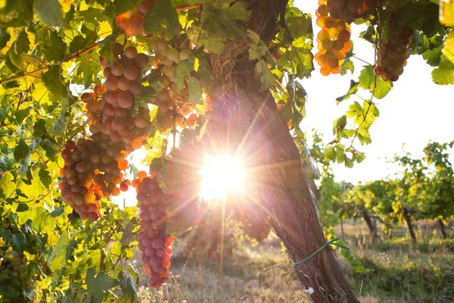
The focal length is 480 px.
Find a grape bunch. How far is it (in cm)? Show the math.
Pixel: (153, 229)
Opposite edges: (144, 171), (159, 286)
Apparent span = √((159 − 144)² + (286 − 171)²) = 116 px
Actual span ≈ 18.3 cm
Distance = focal length × actual span / apparent span = 480 × 18.3 / 116 = 75.7 cm
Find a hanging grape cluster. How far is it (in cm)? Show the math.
Pixel: (106, 135)
Opposite edges: (80, 217), (135, 48)
Apparent span = √((135 − 80)² + (217 − 48)²) = 178 px
Actual span ≈ 28.1 cm
Distance = focal length × actual span / apparent span = 480 × 28.1 / 178 = 75.8 cm
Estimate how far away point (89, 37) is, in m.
0.693
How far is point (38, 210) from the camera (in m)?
0.938
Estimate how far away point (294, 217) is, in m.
0.758
